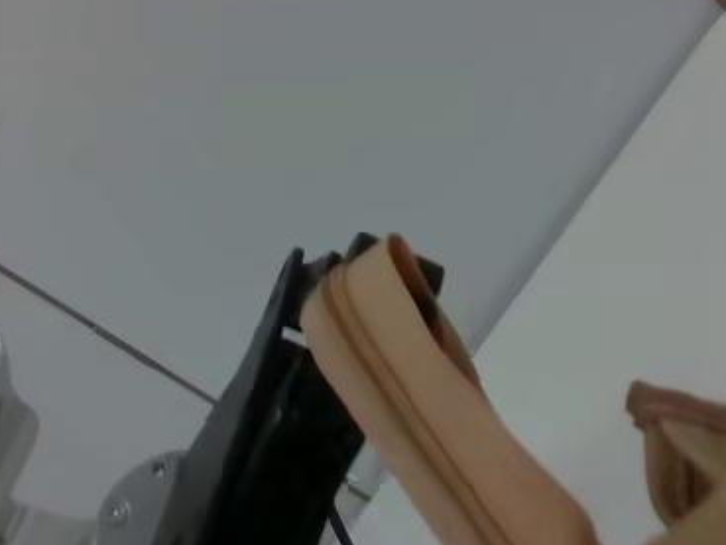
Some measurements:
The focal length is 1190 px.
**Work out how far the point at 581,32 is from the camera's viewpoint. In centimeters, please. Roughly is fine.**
76

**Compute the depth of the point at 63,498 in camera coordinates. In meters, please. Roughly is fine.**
0.72

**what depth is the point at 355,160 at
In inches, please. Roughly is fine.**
29

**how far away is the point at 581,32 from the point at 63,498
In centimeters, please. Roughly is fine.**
43

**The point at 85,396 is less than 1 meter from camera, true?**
yes

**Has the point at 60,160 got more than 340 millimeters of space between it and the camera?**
yes

